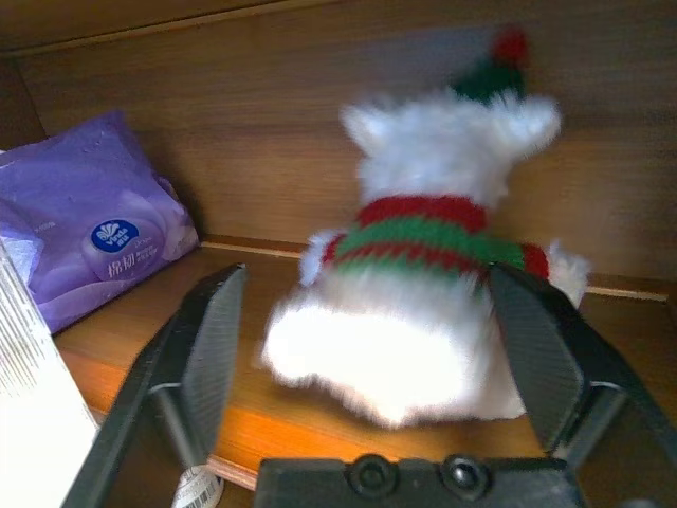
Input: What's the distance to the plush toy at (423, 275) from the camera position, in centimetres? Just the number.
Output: 12
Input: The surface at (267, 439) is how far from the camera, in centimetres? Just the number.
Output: 14
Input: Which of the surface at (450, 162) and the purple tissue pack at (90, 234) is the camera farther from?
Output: purple tissue pack at (90, 234)
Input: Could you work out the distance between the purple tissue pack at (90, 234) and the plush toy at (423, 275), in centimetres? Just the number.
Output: 21
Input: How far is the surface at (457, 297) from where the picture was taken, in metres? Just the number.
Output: 0.12
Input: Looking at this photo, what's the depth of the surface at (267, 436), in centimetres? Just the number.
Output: 14
